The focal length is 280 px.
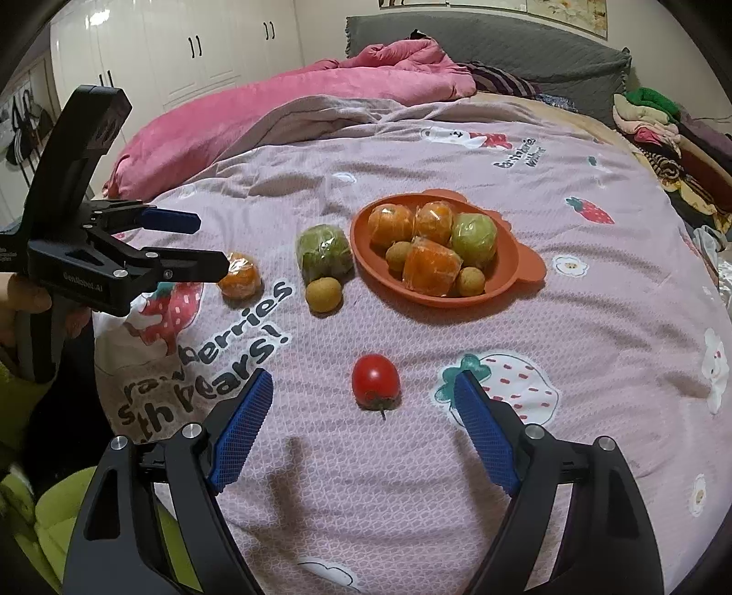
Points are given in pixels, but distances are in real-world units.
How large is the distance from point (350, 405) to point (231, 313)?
12.4 centimetres

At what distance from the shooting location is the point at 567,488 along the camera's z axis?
94 mm

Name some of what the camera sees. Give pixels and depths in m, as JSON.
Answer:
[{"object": "red tomato", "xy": [375, 381], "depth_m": 0.146}, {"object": "orange bear-eared plate", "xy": [522, 256], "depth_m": 0.189}, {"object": "small yellow-brown fruit", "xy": [324, 295], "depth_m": 0.196}, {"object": "wrapped green fruit", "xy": [324, 250], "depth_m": 0.200}, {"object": "pink quilt", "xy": [320, 87], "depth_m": 0.476}]

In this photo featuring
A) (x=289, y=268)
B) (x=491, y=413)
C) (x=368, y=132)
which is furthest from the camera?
(x=368, y=132)

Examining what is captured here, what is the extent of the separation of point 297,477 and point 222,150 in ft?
1.61

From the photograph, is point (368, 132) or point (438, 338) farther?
point (368, 132)

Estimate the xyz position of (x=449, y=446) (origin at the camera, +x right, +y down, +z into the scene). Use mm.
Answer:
(45, 75, 127)

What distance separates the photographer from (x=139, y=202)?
0.561 ft

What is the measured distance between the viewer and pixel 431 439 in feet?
0.43

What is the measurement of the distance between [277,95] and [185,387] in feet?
1.86

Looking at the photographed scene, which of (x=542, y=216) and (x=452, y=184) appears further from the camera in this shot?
(x=452, y=184)

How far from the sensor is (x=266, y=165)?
1.203ft

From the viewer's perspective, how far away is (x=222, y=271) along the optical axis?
15.3 centimetres

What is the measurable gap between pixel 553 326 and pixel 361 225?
0.18m

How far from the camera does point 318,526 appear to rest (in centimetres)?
10.2

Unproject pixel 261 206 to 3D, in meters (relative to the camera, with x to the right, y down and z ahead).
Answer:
(-0.123, -0.116, 0.314)

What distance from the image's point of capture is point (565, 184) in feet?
0.98

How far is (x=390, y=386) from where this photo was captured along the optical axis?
14.6 cm
